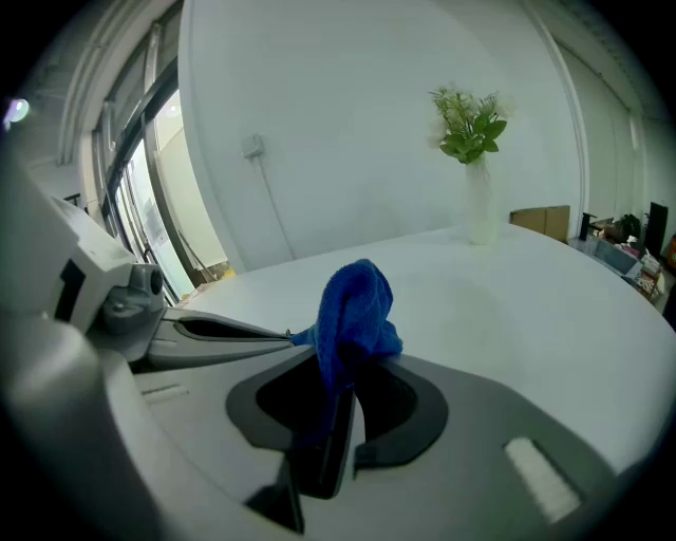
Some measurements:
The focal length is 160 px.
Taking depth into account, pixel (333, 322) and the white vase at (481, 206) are 0.355 metres apart.
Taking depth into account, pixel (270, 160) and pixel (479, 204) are 0.697 metres apart.
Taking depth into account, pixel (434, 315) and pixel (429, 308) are 0.014 metres apart.
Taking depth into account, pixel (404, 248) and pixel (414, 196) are 0.301 metres apart.
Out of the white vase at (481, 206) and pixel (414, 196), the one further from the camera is pixel (414, 196).
